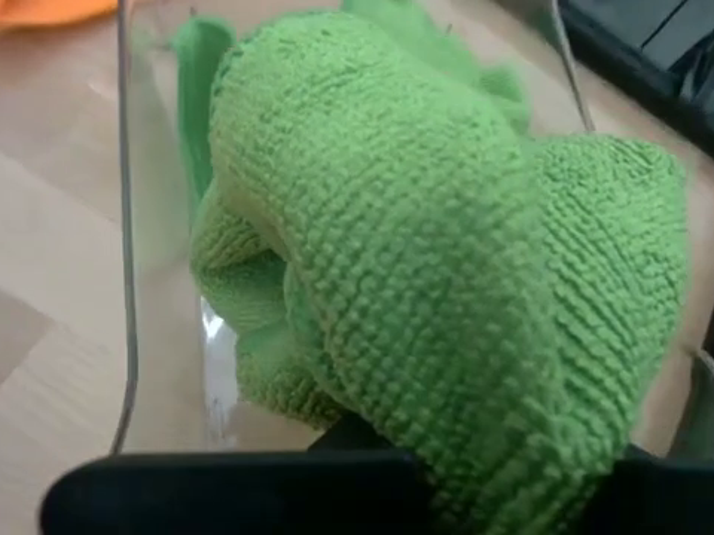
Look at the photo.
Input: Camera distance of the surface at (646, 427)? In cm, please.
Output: 21.7
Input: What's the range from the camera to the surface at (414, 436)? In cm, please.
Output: 6.2
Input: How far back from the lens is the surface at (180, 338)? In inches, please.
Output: 8.2
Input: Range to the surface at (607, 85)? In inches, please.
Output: 11.5
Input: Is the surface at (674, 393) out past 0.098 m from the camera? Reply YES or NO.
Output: YES.
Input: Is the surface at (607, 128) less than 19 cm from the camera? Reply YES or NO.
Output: NO.
